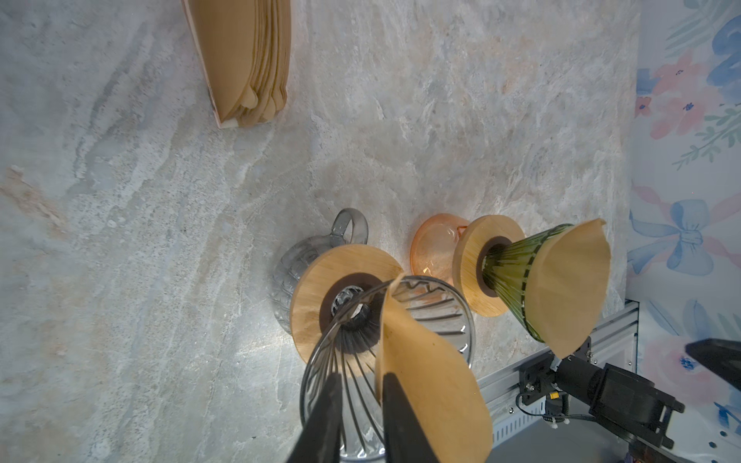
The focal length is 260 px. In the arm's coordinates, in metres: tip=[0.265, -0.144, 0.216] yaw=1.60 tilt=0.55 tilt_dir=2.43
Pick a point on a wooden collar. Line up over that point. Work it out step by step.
Wooden collar: pixel (320, 288)
Where the gripper would land: (307, 303)
Gap right in the image ~ 0.009 m
Gap up in the image ~ 0.009 m
Image right, in the arm's axes = (cos(yaw), sin(yaw)) = (cos(1.60), sin(1.60)) = (-0.029, 1.000)
Image up, in the arm's axes = (-sin(yaw), cos(yaw)) = (-1.000, -0.029)
Move = gap right * image right + gap up * image up = 0.009 * (-0.029, 1.000) + 0.009 * (-1.000, -0.029) = (-0.009, 0.009) m
New position = tip + move = (0.265, -0.144) + (-0.009, 0.009) = (0.256, -0.135) m
Length of the move = sqrt((-0.009)**2 + 0.009**2) = 0.013 m
Lined up to begin with (within 0.02 m)? 0.013 < 0.02, so yes
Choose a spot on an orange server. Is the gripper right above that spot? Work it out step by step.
Orange server: pixel (433, 248)
Where the gripper would land: (307, 303)
Gap right in the image ~ 0.186 m
Gap up in the image ~ 0.019 m
Image right, in the arm's axes = (cos(yaw), sin(yaw)) = (cos(1.60), sin(1.60)) = (-0.029, 1.000)
Image up, in the arm's axes = (-sin(yaw), cos(yaw)) = (-1.000, -0.029)
Move = gap right * image right + gap up * image up = 0.186 * (-0.029, 1.000) + 0.019 * (-1.000, -0.029) = (-0.024, 0.185) m
New position = tip + move = (0.265, -0.144) + (-0.024, 0.185) = (0.241, 0.041) m
Length of the move = sqrt((-0.024)**2 + 0.185**2) = 0.187 m
Lined up (within 0.02 m)? 0.187 >= 0.02, so no
